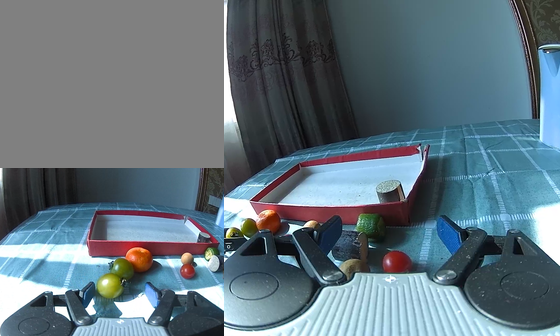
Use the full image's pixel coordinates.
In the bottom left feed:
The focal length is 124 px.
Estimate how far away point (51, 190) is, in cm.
76.1
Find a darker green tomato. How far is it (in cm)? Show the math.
Location: (122, 268)
Endpoints: (113, 262), (133, 275)
Size in the image = sqrt((133 - 113)^2 + (275 - 262)^2) = 24 px
Real size: about 3.3 cm
Depth = focal length * real size / size in the image = 124 * 3.3 / 24 = 17.1 cm
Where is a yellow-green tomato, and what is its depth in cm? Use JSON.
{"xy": [109, 285], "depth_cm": 13.8}
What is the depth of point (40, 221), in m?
0.378
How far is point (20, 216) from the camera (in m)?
0.614
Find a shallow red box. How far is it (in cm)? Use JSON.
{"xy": [162, 248], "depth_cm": 22.1}
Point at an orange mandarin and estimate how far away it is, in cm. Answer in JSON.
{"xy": [139, 259], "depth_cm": 18.2}
